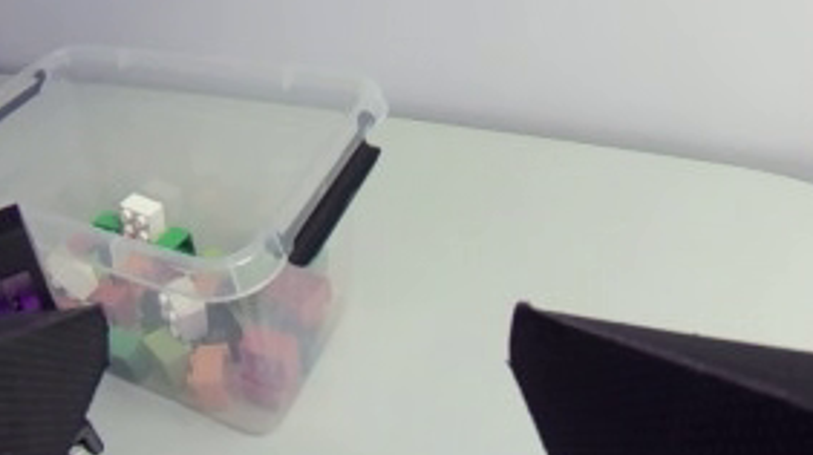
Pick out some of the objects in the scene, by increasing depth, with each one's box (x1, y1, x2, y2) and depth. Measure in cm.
white toy block: [159, 279, 208, 343], 32.6 cm
white toy block: [43, 253, 98, 299], 35.8 cm
orange toy block: [187, 343, 231, 412], 36.1 cm
green toy block: [144, 328, 190, 386], 36.5 cm
green toy block: [110, 325, 147, 380], 40.5 cm
white toy block: [118, 193, 167, 242], 51.7 cm

